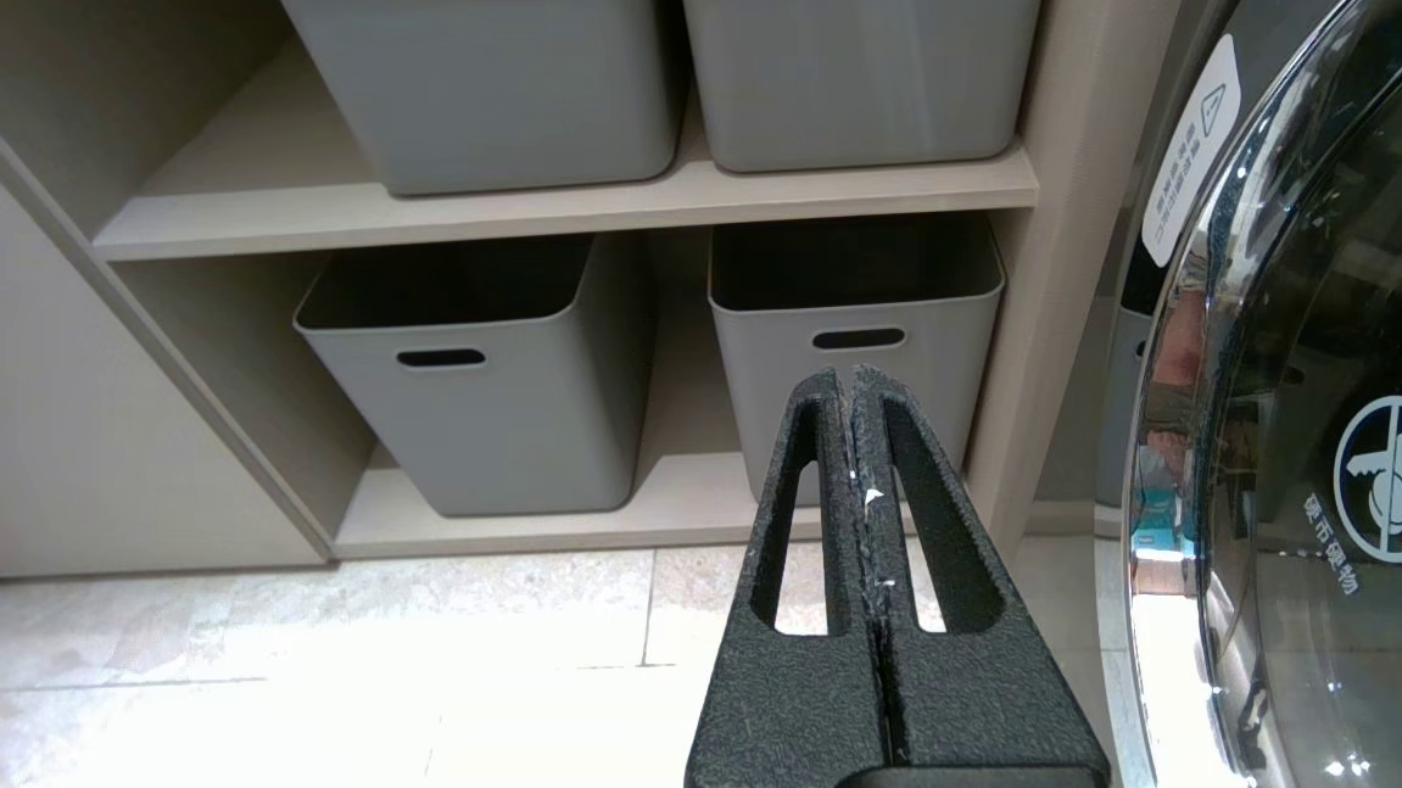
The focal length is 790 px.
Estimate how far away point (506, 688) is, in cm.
78.8
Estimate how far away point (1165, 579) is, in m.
0.362
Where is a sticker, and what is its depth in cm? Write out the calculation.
Location: (1210, 113)
Edge pixels: (1147, 248), (1236, 60)
Size in pixels = sqrt((1236 - 1147)^2 + (248 - 60)^2) = 208 px
Physical size: about 8.7 cm
Distance from the camera = focal length * physical size / size in pixels = 790 * 8.7 / 208 = 33.0 cm
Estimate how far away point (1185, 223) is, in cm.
32.6
